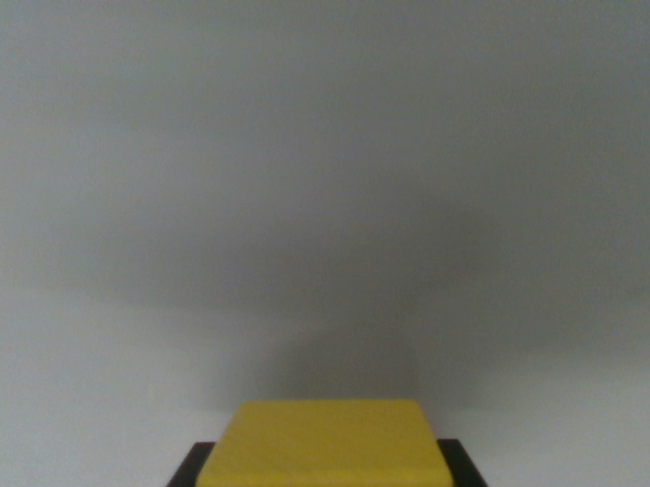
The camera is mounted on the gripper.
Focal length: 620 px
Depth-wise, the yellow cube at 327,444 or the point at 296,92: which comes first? The yellow cube at 327,444.
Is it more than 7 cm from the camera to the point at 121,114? Yes.
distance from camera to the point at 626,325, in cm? Depth: 16.5 cm.
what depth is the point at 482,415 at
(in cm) I'd say 16.6 cm.
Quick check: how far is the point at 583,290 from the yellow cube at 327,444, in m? Roughly 0.083 m in a straight line.
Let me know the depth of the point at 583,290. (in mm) Around 164 mm.
